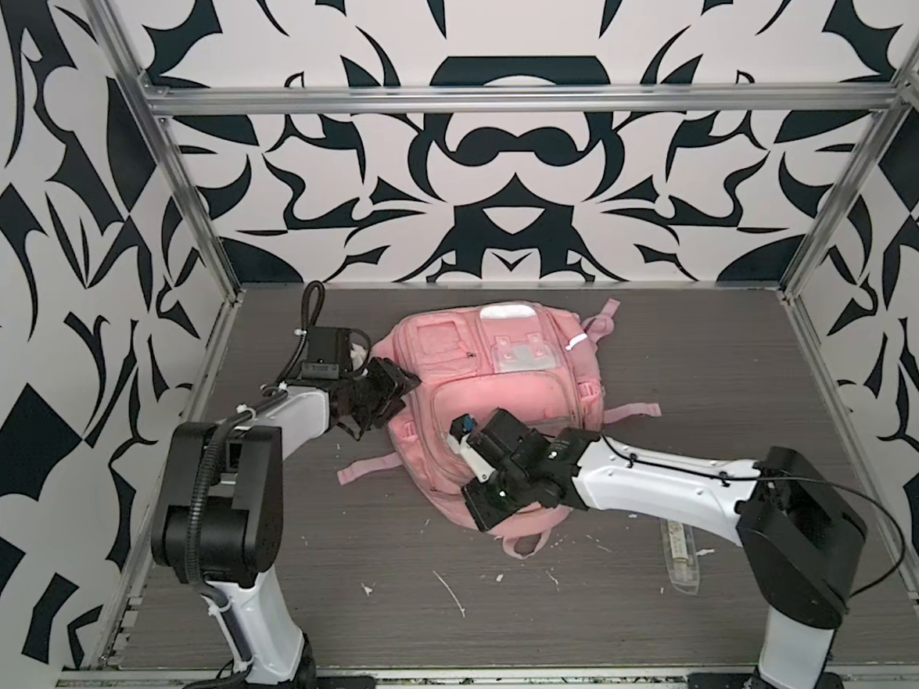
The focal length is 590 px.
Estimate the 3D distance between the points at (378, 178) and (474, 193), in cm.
17.8
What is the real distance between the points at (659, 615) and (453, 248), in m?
0.770
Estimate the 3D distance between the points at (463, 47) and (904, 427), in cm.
93.0
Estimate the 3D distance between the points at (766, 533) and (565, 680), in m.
0.454
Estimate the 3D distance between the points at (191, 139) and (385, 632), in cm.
86.0
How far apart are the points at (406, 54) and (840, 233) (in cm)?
86.6
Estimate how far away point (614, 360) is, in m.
1.136
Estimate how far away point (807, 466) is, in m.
0.506
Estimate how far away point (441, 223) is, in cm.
116.6
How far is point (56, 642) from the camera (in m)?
0.771
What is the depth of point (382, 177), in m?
1.095
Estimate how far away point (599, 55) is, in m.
0.923
